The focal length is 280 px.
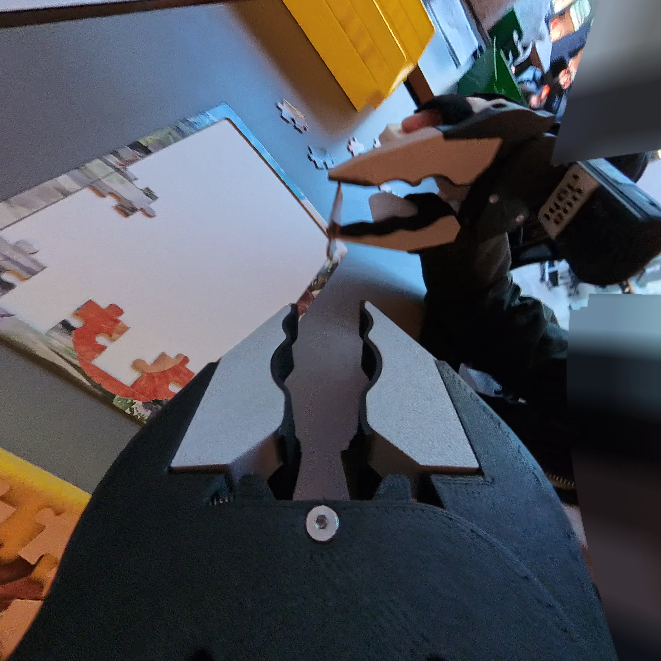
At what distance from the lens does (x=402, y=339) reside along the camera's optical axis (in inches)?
4.13

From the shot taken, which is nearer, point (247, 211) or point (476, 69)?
point (247, 211)

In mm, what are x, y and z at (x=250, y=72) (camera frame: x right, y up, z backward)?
(-99, 319, -343)

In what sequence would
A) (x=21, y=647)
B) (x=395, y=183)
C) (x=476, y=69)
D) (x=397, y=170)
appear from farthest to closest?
(x=476, y=69) > (x=395, y=183) > (x=397, y=170) > (x=21, y=647)

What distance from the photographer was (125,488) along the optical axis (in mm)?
60

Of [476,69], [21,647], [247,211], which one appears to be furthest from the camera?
[476,69]

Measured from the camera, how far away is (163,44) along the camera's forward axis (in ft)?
0.91

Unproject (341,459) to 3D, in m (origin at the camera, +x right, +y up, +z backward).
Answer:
(0.012, -0.145, -0.312)

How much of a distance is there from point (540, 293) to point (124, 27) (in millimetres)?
4592

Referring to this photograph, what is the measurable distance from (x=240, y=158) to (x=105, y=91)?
11.7 cm

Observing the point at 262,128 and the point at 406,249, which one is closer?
the point at 406,249

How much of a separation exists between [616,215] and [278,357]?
0.20 m

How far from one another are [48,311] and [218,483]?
21.3 cm

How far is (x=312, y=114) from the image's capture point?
401 millimetres

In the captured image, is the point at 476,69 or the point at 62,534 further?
the point at 476,69

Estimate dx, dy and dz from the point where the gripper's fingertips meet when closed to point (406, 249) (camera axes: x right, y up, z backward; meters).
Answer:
(0.058, 0.047, -0.056)

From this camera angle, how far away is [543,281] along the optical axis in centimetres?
393.0

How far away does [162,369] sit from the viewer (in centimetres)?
22.2

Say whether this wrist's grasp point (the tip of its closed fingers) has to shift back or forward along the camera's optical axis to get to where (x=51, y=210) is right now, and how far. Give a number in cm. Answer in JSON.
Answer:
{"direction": "forward", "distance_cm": 4.6}

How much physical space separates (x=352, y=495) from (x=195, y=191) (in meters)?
0.36

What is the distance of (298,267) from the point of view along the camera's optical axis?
0.33 metres

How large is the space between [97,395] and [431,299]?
0.43 metres

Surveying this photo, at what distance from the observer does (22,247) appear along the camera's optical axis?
185mm

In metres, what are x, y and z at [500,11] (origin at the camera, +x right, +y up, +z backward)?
(0.657, 1.234, -1.073)

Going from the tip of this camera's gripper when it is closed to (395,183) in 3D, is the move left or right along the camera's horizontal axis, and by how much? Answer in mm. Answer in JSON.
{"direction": "right", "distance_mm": 117}

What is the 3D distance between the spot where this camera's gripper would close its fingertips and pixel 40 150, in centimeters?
24.5

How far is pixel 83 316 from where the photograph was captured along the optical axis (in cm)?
19.8
